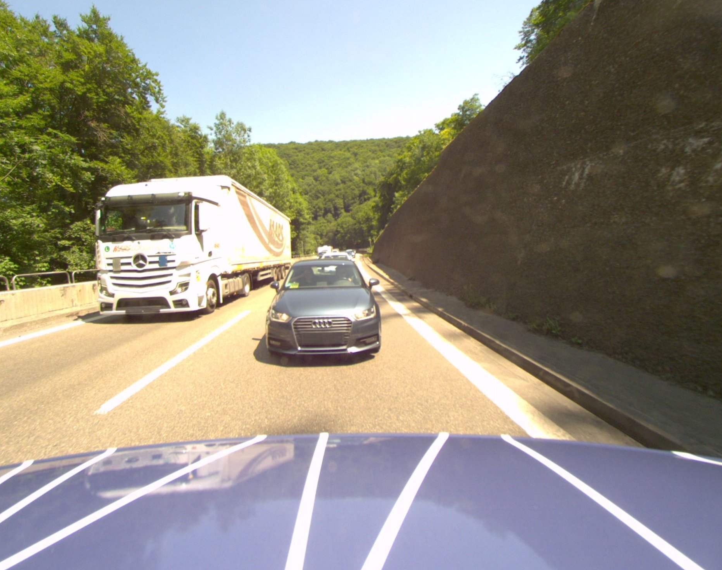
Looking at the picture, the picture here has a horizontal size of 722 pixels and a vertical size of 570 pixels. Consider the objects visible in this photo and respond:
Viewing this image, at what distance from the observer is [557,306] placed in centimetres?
562

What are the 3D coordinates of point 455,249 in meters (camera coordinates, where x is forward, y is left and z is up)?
(10.77, -2.71, 1.08)

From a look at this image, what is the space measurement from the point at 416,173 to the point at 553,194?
239 feet

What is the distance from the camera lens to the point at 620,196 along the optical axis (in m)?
4.91

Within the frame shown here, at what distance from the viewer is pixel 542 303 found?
6.03 metres

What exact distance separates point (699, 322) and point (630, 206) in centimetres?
172

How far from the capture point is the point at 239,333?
7464mm

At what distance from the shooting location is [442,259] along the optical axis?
1188cm

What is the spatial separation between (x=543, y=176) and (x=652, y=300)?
3.42 m

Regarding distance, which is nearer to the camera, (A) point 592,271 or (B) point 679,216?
(B) point 679,216

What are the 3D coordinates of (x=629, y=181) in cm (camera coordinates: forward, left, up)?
(479, -335, 134)

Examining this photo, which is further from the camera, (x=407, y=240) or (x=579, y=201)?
(x=407, y=240)

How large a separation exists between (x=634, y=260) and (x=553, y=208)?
2059 millimetres

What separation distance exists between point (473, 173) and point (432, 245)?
3.41 m

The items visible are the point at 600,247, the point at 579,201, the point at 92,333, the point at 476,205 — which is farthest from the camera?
the point at 476,205

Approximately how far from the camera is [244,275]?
48.0 feet

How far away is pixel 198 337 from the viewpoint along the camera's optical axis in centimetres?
723

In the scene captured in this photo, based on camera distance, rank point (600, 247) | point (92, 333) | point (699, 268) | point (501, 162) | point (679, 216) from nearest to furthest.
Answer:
point (699, 268) < point (679, 216) < point (600, 247) < point (92, 333) < point (501, 162)

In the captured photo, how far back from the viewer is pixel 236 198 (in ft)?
37.7

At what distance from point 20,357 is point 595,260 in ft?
30.8

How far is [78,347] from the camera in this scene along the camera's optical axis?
6.40m

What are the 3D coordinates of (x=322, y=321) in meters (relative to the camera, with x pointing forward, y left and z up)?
(5.13, 0.59, -0.51)
